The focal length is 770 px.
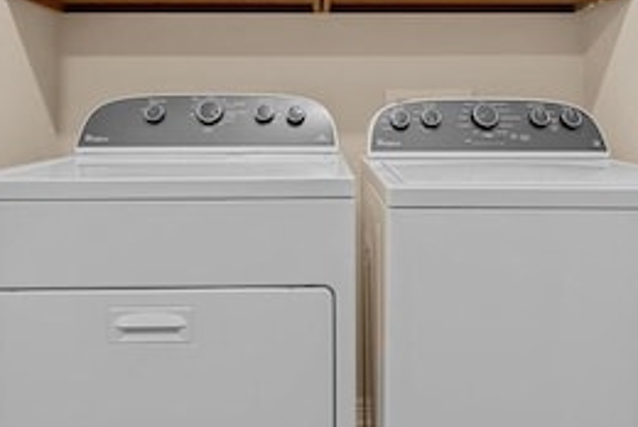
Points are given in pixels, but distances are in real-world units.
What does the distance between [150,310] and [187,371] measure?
12cm

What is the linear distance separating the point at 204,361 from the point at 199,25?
1.20 meters

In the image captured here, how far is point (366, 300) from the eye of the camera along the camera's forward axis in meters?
1.79

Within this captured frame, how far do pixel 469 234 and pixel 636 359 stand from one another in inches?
13.3

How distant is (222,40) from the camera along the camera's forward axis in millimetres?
2241

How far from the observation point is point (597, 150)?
1.98m

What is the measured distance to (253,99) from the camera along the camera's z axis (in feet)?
6.68

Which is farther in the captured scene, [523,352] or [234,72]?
[234,72]

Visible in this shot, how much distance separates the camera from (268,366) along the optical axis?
1.36m

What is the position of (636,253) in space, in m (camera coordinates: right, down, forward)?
(0.52, 0.06, 1.29)

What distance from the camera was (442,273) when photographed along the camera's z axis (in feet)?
4.26

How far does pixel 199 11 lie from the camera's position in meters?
2.22

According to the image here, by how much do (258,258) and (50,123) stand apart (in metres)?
1.15

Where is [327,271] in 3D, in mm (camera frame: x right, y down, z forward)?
(15, 93, 1358)

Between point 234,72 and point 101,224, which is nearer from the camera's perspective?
point 101,224

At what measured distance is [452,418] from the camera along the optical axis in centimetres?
133

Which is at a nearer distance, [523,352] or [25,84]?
[523,352]

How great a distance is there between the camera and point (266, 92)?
226cm

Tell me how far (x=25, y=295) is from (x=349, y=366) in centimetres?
56

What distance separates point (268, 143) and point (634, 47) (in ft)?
3.17

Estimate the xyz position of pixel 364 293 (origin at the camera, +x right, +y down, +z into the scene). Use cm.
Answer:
(11, 18, 187)
